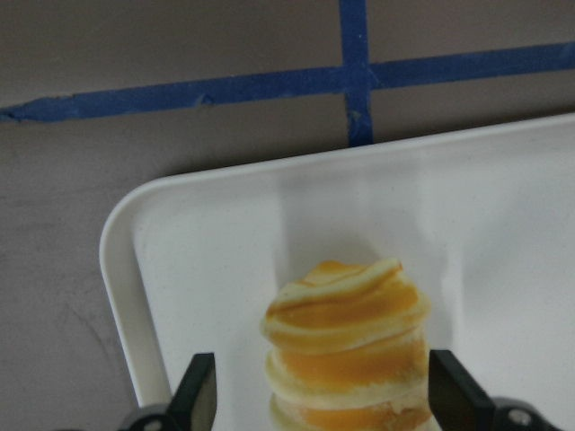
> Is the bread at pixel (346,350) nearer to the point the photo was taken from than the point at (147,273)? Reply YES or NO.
YES
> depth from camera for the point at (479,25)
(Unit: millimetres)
Seen from the camera, the point at (479,25) lies at a depth of 158 mm.
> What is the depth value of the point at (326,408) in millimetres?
From where the picture was taken, the point at (326,408) is about 146 mm away.
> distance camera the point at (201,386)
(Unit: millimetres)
The point at (201,386) has a depth from the camera of 127 mm.
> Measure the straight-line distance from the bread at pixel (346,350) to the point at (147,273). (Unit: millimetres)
Straight-line distance, the bread at pixel (346,350) to the point at (147,273): 92 mm.
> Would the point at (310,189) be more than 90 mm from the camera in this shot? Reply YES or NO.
YES
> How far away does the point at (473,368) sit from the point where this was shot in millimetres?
The range from the camera to the point at (473,368) is 189 mm.
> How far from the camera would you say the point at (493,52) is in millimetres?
The scene depth at the point at (493,52) is 160 mm.
